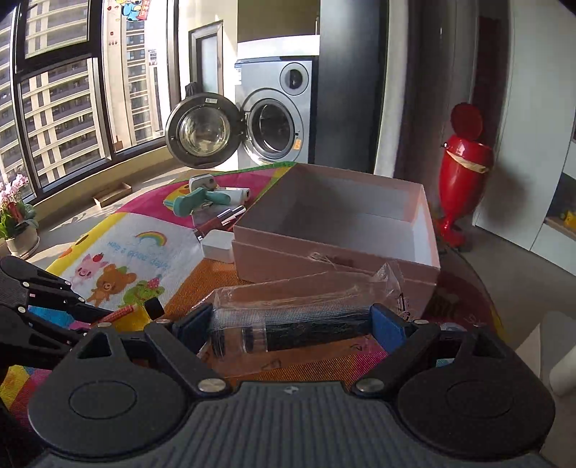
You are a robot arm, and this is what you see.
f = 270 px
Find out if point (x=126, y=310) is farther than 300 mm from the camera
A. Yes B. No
B
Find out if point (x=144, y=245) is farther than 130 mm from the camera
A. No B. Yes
B
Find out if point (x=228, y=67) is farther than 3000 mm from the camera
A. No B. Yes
A
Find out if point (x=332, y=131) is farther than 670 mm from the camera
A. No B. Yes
B
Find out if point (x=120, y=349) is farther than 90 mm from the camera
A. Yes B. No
B
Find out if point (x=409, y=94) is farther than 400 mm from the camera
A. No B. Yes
B
